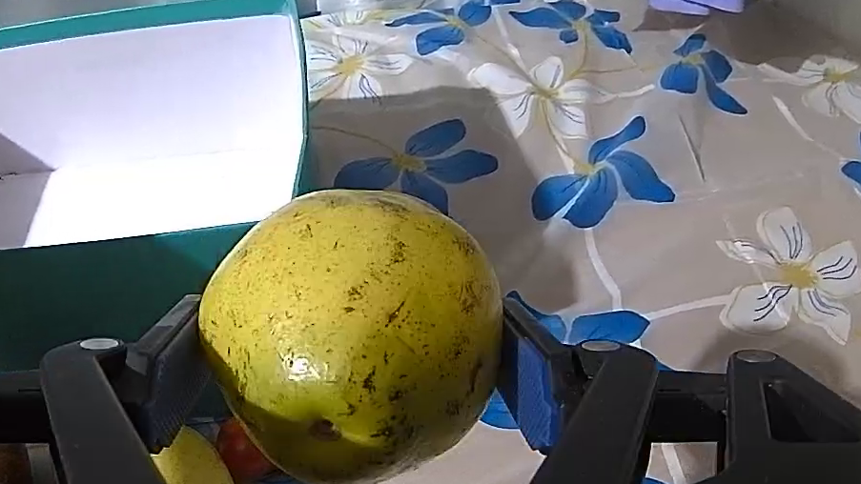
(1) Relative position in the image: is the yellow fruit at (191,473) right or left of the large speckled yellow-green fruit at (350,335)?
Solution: Left
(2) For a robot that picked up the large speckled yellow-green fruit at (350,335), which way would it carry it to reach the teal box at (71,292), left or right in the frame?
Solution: Left
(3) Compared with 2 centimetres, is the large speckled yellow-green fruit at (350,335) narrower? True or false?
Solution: False
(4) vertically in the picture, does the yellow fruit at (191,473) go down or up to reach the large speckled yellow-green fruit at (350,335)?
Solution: Up
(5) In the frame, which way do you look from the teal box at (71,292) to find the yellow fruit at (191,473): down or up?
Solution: Down
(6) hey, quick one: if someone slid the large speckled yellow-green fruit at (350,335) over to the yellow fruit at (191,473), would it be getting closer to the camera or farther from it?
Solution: Farther
